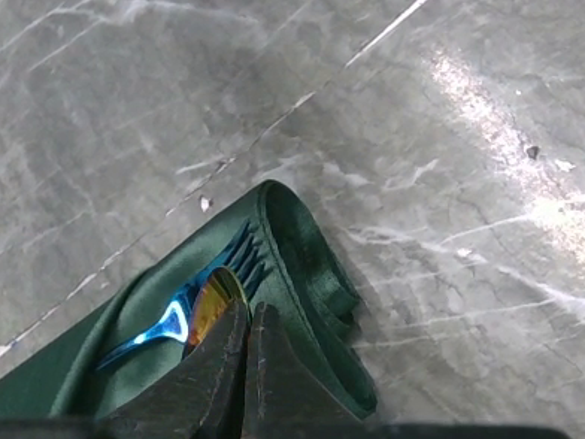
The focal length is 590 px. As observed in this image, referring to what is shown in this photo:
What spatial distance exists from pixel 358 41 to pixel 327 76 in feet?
0.055

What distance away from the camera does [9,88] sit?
332mm

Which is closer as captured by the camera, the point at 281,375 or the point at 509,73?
the point at 281,375

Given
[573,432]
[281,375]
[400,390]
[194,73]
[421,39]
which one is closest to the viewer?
[281,375]

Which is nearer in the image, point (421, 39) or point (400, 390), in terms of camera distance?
point (400, 390)

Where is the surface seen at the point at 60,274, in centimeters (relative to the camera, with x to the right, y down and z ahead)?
(-10.9, 2.6, 27.0)

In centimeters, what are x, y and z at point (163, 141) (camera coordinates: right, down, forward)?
(-5.7, -3.4, 25.7)

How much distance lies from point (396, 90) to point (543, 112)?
49 mm

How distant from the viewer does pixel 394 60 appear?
208 millimetres

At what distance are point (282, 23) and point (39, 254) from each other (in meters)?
0.159

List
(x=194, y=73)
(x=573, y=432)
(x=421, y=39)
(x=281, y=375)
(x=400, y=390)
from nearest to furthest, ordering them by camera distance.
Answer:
(x=281, y=375) → (x=573, y=432) → (x=400, y=390) → (x=421, y=39) → (x=194, y=73)

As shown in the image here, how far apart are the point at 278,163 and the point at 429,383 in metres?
0.096

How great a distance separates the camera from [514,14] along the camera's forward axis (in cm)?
19.1

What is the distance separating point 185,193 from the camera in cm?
24.2

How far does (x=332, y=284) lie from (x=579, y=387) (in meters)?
0.074

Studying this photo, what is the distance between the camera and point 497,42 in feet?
0.627

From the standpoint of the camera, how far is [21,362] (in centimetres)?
26.9

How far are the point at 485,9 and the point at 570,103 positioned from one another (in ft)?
0.146

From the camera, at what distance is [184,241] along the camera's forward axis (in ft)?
0.725

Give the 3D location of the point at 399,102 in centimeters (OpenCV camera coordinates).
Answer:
(3.6, -4.0, 20.3)

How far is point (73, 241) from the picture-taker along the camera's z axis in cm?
27.1

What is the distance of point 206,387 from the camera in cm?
8.9

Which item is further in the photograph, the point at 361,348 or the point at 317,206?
the point at 317,206
